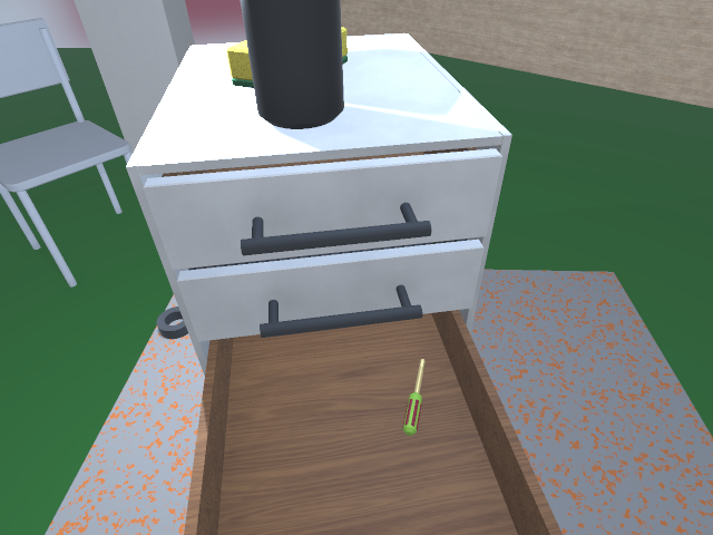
[request] camera to the screwdriver at column 414, row 405 distance pls
[reply] approx. 16.3 inches
[request] Distance of point column 482, row 265 from the lens?
[reply] approx. 15.7 inches
[request] Which of these two is further from the camera: point column 411, row 371, point column 347, row 283?
[reply] point column 411, row 371
[request] What's the length of the vector from the screwdriver at column 414, row 405 to point column 411, row 371?
[reply] approx. 1.9 inches
[request] Give the depth of point column 277, row 41 relative to the camera.
[reply] approx. 11.6 inches
[request] Distance, point column 245, row 521 to point column 482, row 265?
[reply] approx. 11.3 inches
